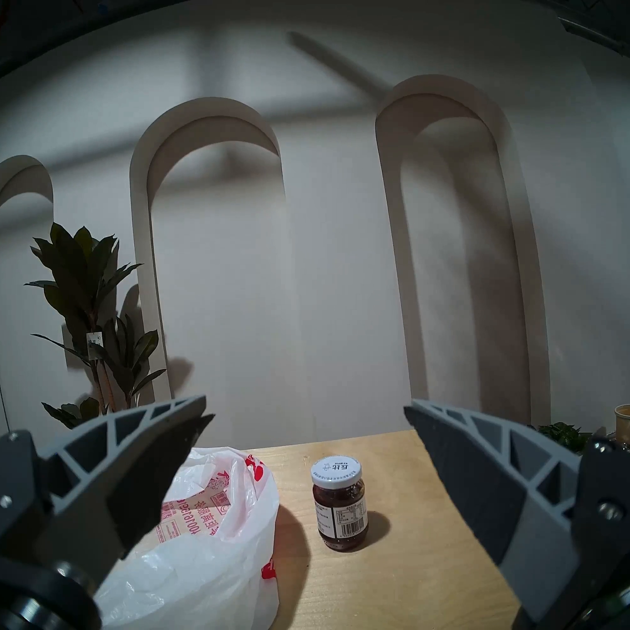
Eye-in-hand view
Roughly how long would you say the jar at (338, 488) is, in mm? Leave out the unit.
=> 104
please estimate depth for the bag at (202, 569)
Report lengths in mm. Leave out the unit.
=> 214
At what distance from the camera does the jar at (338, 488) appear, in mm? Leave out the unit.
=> 307
